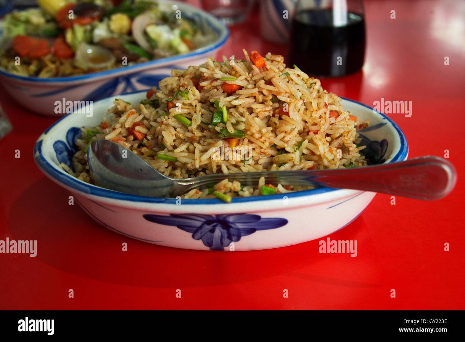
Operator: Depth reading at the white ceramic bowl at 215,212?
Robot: It's roughly 35.5 cm from the lens.
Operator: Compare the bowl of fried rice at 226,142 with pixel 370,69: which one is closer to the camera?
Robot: The bowl of fried rice at 226,142.
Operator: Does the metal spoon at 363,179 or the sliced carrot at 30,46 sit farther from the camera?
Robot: That's the sliced carrot.
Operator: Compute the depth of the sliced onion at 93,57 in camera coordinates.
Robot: Roughly 56.9 cm from the viewpoint.
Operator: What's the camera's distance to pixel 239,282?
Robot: The camera is 37.7 cm from pixel 239,282.
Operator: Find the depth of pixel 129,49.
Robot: Around 57.2 cm.
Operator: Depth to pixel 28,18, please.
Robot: I'd say 62.7 cm.
